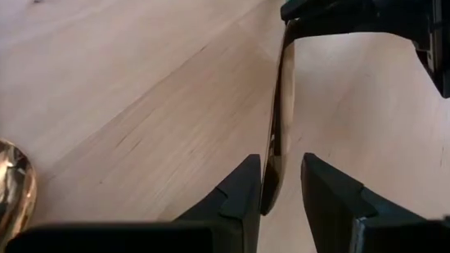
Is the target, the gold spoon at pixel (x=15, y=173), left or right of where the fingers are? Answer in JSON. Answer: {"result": "left"}
